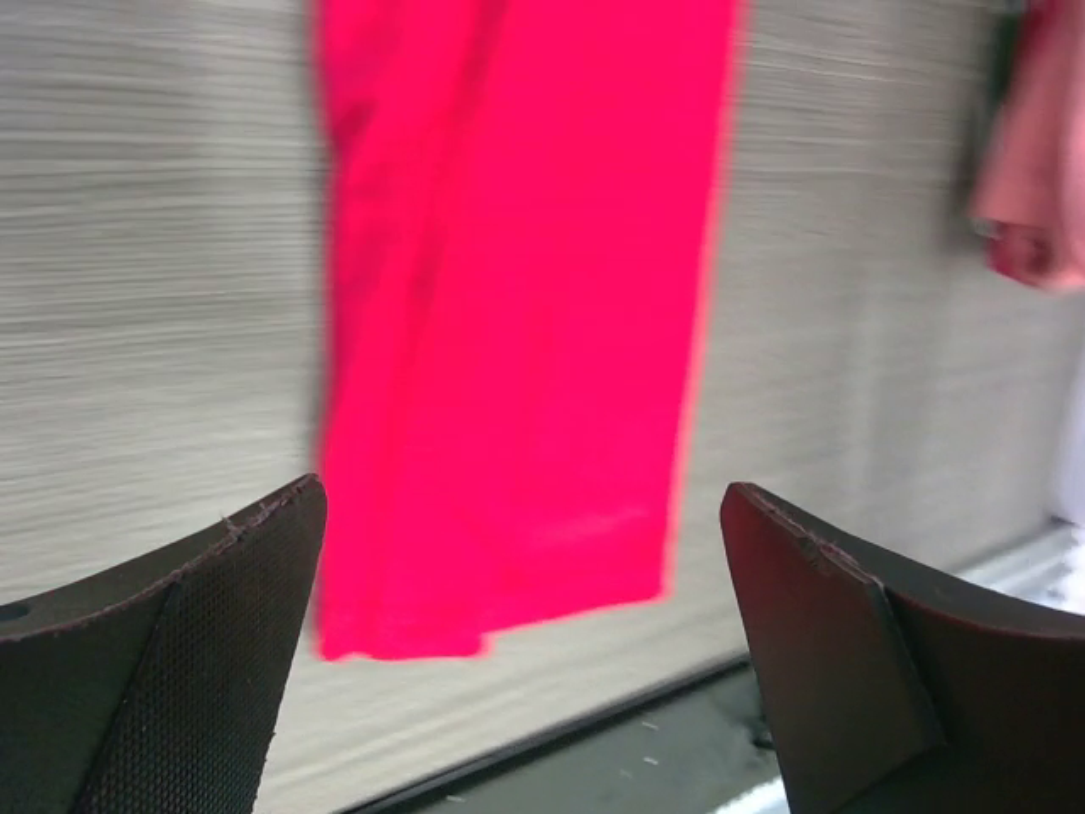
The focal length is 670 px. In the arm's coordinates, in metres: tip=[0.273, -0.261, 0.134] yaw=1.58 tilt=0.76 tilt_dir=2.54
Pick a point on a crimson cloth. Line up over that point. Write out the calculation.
Crimson cloth: pixel (526, 151)
Going straight down, the gripper lands at: (379, 383)
Gap right in the picture ≈ 0.061 m
Gap up in the picture ≈ 0.084 m
Picture right, in the arm's axes = (cos(yaw), sin(yaw)) = (cos(1.58), sin(1.58)) = (-0.009, 1.000)
Picture up, in the arm's axes = (-sin(yaw), cos(yaw)) = (-1.000, -0.009)
Move = gap right · picture right + gap up · picture up = 0.061 · (-0.009, 1.000) + 0.084 · (-1.000, -0.009) = (-0.085, 0.060) m
New position = tip + move = (0.273, -0.261) + (-0.085, 0.060) = (0.188, -0.201) m
Distance to move = √((-0.085)² + 0.060²) = 0.104 m
Lined up before moving (within 0.02 m)? 0.104 ≥ 0.02, so no
